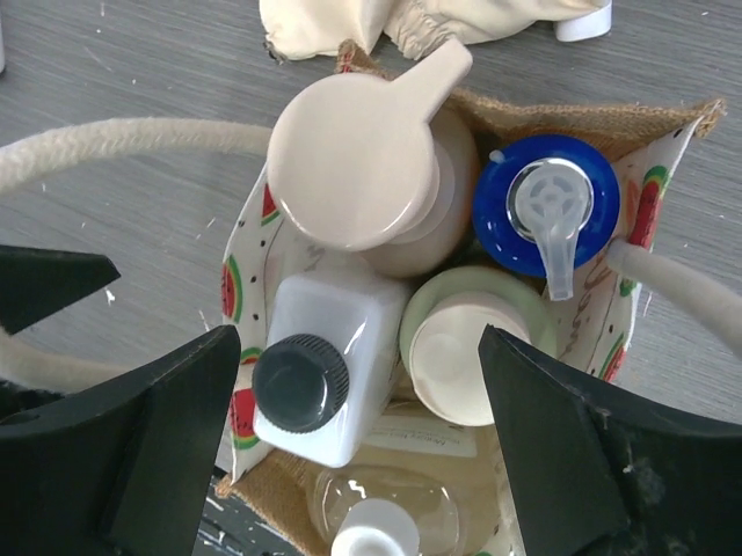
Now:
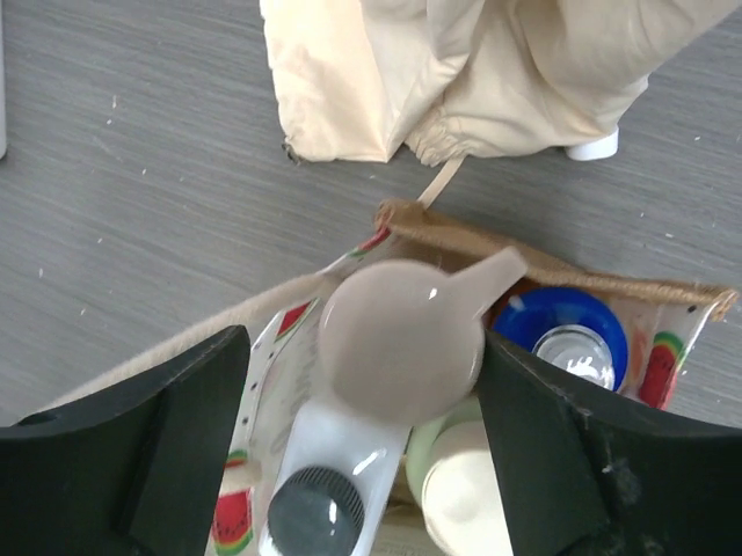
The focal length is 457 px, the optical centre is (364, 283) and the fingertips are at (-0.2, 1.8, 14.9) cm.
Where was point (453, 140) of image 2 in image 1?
[433, 24]
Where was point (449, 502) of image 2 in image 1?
[435, 361]
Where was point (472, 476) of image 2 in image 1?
[457, 334]
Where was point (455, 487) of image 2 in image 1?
[440, 345]
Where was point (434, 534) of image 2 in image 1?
[420, 396]
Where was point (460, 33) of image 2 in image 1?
out of view
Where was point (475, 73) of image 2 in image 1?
out of view
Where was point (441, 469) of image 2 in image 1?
[427, 330]
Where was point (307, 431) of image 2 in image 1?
[291, 301]
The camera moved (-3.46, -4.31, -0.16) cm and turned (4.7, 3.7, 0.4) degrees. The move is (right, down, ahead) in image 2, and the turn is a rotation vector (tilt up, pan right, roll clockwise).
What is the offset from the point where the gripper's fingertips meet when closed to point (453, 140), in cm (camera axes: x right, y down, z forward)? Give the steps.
In image 1: (433, 24)
Lens distortion: small
Corrected for the turn = (433, 24) rotated by (-4.7, -3.7, -0.4) degrees = (399, 73)
Parallax in y = 73 - 140 = -67 px
Pixels from centre = 73 - 283 = -210 px
Depth = (focal length * move down - pixels from centre * move ahead) / parallax = (457 * (-4.31) - (-210) * (-0.16)) / (-67) = (-1969.67 - 33.6) / (-67) = -2003.27 / (-67) = 29.9 cm
Right of the camera = (x - centre x) * depth / focal length = (453 - 364) * 29.9 / 457 = 5.8 cm
Down from the camera = (y - centre y) * depth / focal length = (140 - 283) * 29.9 / 457 = -9.4 cm
Offset = (right, down, depth) - fingertips = (5.8, -9.4, 29.9) - (-0.2, 1.8, 14.9) = (6.0, -11.2, 15.0) cm
Is that point where the fingertips would close? no
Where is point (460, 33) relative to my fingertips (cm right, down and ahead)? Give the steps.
In image 1: out of view, so can't triangulate
Estimated depth ≈ 19.6 cm
Right of the camera ≈ 4.2 cm
Down from the camera ≈ -10.9 cm
Offset = (right, down, depth) - fingertips = (4.2, -10.9, 19.6) - (-0.2, 1.8, 14.9) = (4.4, -12.7, 4.7) cm
Is that point where the fingertips would close? no
